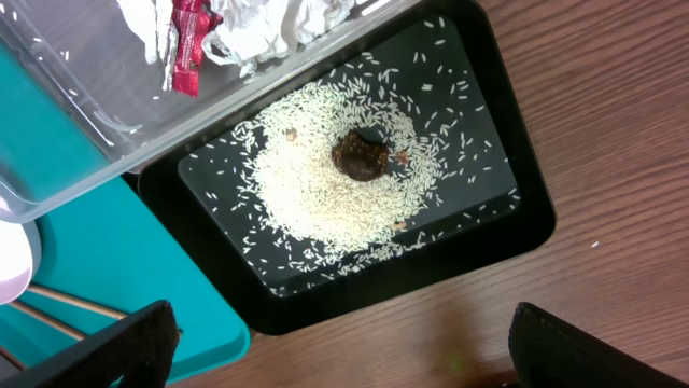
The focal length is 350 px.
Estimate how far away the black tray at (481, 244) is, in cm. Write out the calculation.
Physical size ≈ 28.0 cm
Edge pixels: (172, 234), (518, 111)
Apparent size = √((518 - 172)² + (234 - 111)²) = 367 px
Depth = focal length × physical size / apparent size = 350 × 28.0 / 367 = 26.7 cm
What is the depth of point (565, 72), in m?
0.238
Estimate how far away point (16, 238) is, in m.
0.339
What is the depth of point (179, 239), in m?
0.297
